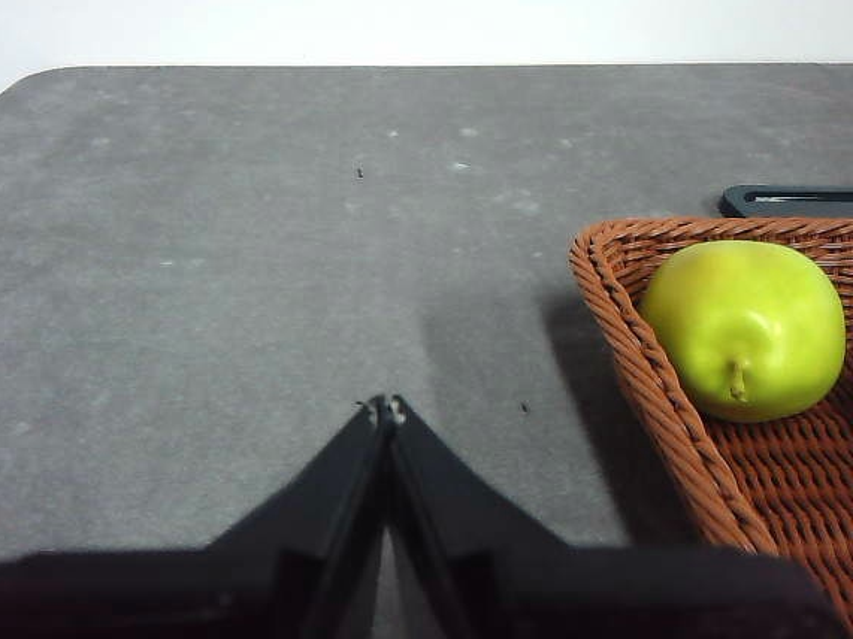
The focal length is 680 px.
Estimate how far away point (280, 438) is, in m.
0.283
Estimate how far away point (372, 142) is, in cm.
55.4
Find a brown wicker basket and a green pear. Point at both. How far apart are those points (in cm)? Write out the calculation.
Brown wicker basket: at (644, 356), depth ≈ 23.1 cm
Green pear: at (747, 326), depth ≈ 23.3 cm
Difference in the image plane ≈ 3.7 cm
Depth difference = 23.3 − 23.1 = 0.2 cm
Distance = √(difference in the image plane² + depth difference²) = √(3.7² + 0.2²) = 3.7 cm
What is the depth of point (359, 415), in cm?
12.1
